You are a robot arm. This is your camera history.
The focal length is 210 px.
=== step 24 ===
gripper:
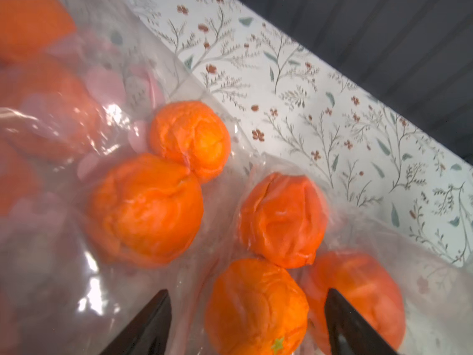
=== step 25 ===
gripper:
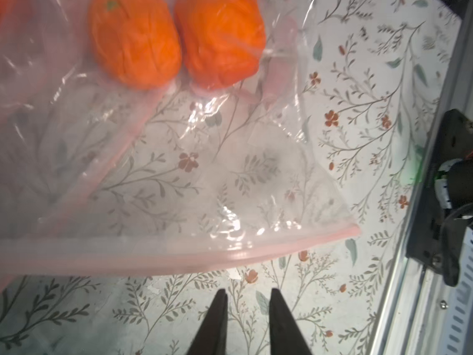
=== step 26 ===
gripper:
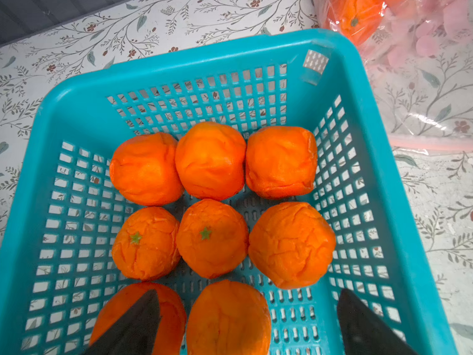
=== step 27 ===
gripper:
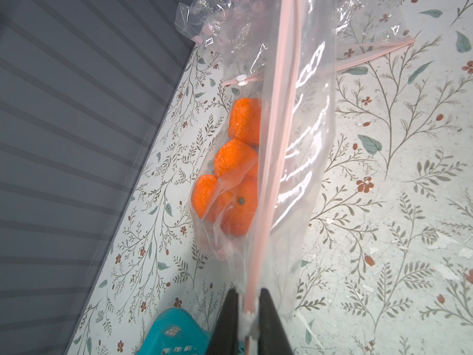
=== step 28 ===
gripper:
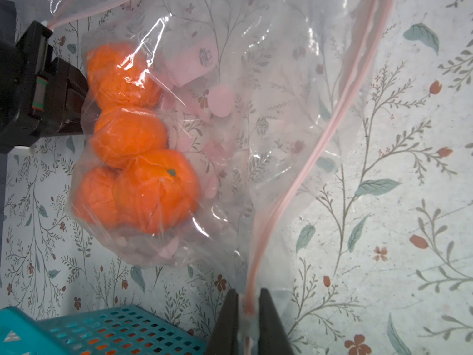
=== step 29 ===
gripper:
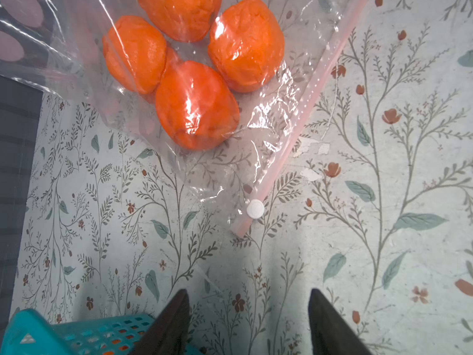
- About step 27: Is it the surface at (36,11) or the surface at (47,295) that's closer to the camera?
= surface at (36,11)
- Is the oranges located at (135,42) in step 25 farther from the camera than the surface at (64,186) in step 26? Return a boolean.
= false
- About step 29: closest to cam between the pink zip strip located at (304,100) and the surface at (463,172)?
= surface at (463,172)
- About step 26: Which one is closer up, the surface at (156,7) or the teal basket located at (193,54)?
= teal basket located at (193,54)
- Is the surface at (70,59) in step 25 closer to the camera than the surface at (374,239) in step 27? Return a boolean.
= true
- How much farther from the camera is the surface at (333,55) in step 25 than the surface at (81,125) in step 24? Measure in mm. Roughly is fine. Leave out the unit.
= 94
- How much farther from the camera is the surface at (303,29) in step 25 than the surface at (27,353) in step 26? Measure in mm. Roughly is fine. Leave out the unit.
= 96
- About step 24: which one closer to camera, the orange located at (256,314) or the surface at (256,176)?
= orange located at (256,314)
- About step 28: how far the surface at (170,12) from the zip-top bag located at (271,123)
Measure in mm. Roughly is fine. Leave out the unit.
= 193
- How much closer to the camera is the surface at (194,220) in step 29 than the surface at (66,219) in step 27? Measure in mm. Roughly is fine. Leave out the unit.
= 204
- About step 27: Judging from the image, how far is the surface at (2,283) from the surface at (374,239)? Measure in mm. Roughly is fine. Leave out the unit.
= 583
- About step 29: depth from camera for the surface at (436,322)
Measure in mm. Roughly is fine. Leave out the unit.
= 131
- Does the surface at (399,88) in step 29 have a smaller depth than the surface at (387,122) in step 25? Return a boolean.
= true
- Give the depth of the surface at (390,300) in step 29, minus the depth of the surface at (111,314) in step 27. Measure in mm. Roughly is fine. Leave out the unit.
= -259
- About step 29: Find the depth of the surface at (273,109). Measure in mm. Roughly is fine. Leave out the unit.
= 206
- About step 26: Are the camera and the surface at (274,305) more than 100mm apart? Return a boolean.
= true
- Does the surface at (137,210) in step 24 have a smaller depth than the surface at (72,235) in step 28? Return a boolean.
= true
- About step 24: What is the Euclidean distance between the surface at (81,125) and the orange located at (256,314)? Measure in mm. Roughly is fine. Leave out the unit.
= 161
